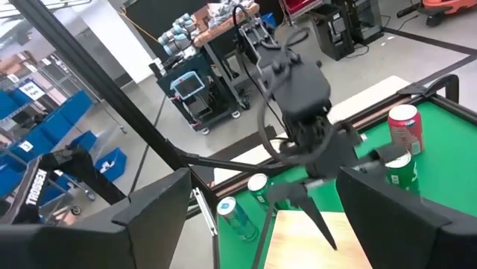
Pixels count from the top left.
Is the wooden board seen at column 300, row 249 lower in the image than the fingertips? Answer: Yes.
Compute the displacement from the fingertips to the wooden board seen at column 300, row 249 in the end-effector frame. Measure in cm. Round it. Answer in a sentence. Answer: I'd say 10cm to the right, 28cm down and 22cm forward.
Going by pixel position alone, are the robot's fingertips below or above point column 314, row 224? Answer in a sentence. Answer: The robot's fingertips appear above point column 314, row 224 in the picture.
